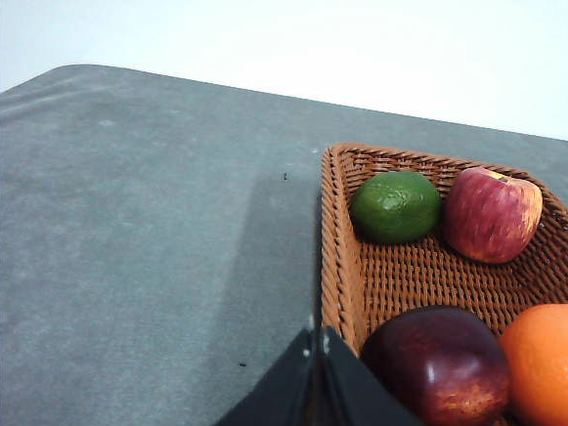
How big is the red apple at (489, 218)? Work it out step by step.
Real size ≈ 6.8 cm
Endpoints: (477, 260), (503, 175)
Apparent size = √((503 − 477)² + (260 − 175)²) = 89 px
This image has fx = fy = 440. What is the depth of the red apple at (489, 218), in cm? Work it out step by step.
Depth = focal length × real size ÷ apparent size = 440 × 6.8 ÷ 89 = 33.6 cm
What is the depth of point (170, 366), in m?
0.248
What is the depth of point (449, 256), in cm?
36.7
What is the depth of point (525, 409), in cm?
21.5
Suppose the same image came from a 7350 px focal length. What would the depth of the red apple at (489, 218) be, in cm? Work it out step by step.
Depth = focal length × real size ÷ apparent size = 7350 × 6.8 ÷ 89 = 561.6 cm
